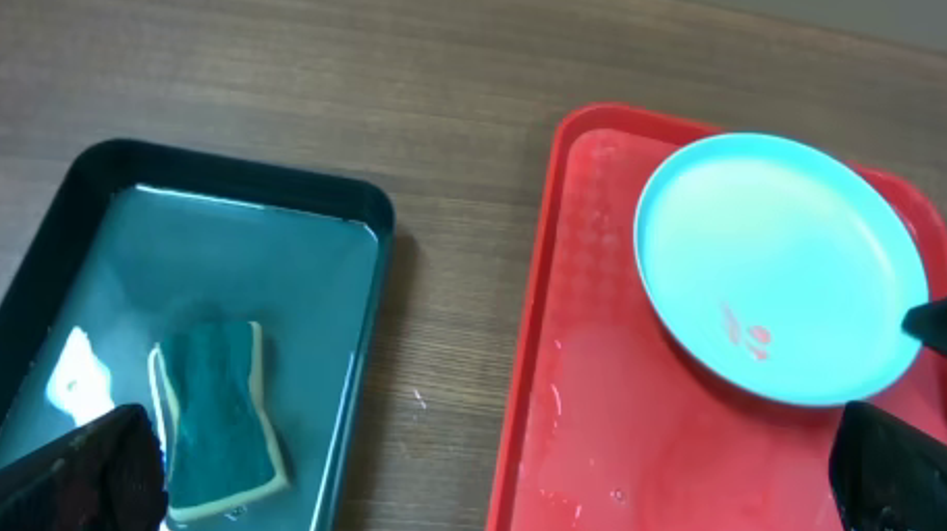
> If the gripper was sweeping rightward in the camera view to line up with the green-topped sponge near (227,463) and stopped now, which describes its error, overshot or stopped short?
overshot
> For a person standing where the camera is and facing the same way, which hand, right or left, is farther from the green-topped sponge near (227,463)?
right
